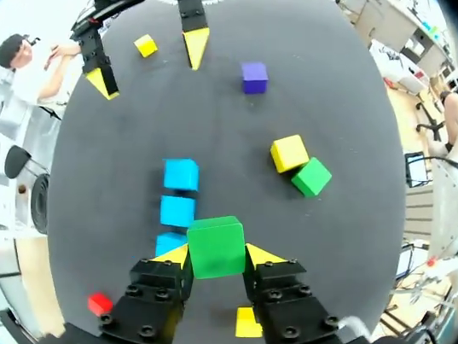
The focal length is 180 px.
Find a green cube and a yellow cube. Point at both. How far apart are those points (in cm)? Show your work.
Green cube: at (214, 238), depth ≈ 9.5 cm
Yellow cube: at (288, 152), depth ≈ 17.7 cm
Offset across the image ≈ 9.7 cm
Depth offset = 17.7 - 9.5 = 8.2 cm
Distance = √(offset across the image² + depth offset²) = √(9.7² + 8.2²) = 12.7 cm
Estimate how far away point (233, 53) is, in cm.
23.9
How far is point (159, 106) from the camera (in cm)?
24.0
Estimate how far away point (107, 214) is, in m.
0.228
